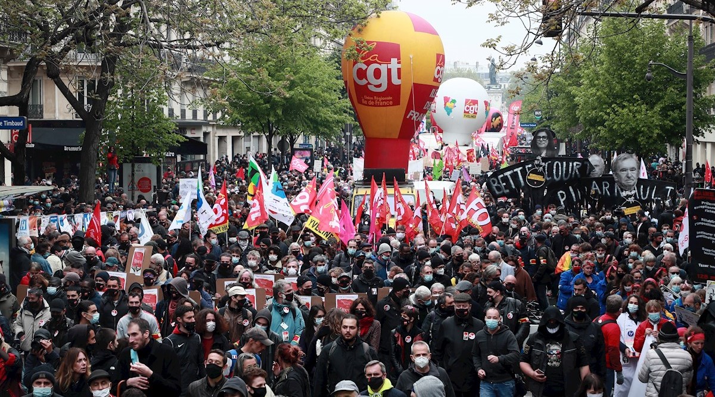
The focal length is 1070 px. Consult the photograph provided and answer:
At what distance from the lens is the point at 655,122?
37844 mm

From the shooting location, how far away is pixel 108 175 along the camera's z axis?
32188 millimetres

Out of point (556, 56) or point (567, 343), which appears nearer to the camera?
point (567, 343)

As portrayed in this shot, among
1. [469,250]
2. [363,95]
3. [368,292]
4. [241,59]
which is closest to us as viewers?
[368,292]

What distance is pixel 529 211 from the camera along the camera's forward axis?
26.0 meters

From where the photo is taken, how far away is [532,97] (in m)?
74.0

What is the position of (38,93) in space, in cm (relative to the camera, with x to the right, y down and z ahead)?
(-1217, -401, 4078)

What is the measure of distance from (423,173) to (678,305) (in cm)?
3508

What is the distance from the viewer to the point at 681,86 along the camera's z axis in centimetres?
3844

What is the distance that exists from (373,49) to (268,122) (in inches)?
676

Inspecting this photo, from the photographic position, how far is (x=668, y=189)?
23.0 m

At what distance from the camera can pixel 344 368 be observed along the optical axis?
9.09m

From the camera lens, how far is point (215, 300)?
41.5 feet

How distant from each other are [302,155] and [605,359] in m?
41.3

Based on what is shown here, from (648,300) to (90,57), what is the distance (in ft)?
115

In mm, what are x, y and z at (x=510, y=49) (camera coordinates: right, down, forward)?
(1826, -1769, 12719)

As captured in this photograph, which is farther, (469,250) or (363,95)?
(363,95)

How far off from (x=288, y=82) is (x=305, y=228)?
5593mm

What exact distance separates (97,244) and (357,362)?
8.55 meters

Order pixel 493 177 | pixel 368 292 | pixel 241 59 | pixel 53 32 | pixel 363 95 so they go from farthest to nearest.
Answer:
pixel 241 59 > pixel 363 95 > pixel 493 177 > pixel 53 32 > pixel 368 292

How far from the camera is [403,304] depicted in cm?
1141

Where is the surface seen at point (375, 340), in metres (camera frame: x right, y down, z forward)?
(0.17, 1.38, 10.44)

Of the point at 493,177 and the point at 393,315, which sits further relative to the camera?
the point at 493,177
